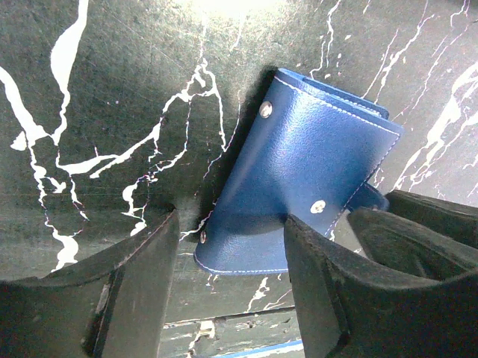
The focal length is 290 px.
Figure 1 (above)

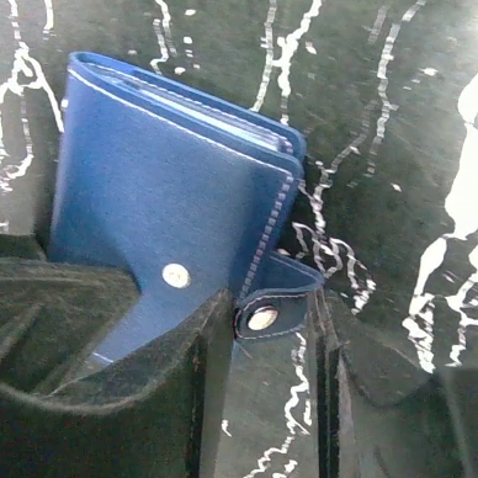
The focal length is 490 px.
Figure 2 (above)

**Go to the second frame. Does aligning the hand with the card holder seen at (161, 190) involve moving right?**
No.

